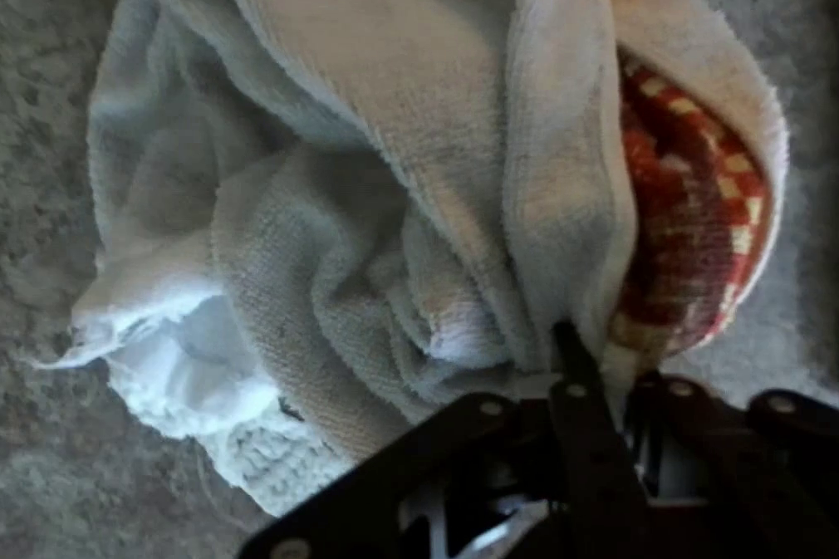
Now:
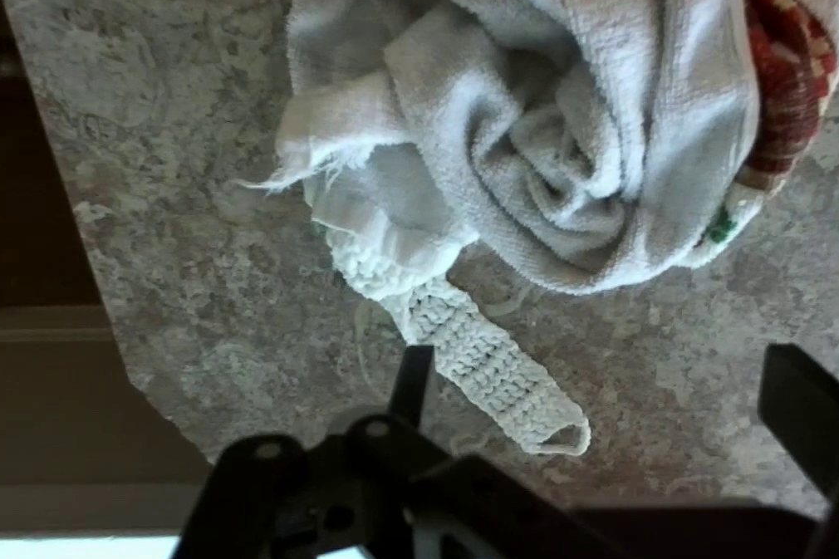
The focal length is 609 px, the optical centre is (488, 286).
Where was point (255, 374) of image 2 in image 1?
[64, 492]
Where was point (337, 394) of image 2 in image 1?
[172, 516]
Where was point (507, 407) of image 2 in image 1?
hidden
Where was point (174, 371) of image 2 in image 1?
out of view
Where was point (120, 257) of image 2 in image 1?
out of view
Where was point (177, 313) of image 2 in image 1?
out of view
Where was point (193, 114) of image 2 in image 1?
out of view
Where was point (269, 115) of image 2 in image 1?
[78, 175]
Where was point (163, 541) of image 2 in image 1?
out of view
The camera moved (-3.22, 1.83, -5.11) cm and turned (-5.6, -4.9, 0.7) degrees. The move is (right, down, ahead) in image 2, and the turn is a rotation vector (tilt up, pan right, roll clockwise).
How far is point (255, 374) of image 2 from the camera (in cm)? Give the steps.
Match in image 1: (64, 492)
Lens distortion: small
With the camera's turn undone = (64, 492) rotated by (5.6, 4.9, -0.7) degrees = (149, 423)
Disparity in x = 149 - 255 = -106 px
Pixels from centre = 149 - 488 = -339 px
Depth = (focal length * move right - pixels from centre * move ahead) / disparity = (609 * (-3.22) - (-339) * (-5.11)) / (-106) = (-1960.98 - 1732.29) / (-106) = -3693.27 / (-106) = 34.8 cm
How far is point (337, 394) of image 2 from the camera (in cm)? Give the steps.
Match in image 1: (172, 516)
Lens distortion: small
With the camera's turn undone = (172, 516) rotated by (5.6, 4.9, -0.7) degrees = (246, 446)
Disparity in x = 246 - 337 = -91 px
Pixels from centre = 246 - 488 = -242 px
Depth = (focal length * move right - pixels from centre * move ahead) / disparity = (609 * (-3.22) - (-242) * (-5.11)) / (-91) = (-1960.98 - 1236.62) / (-91) = -3197.6 / (-91) = 35.1 cm
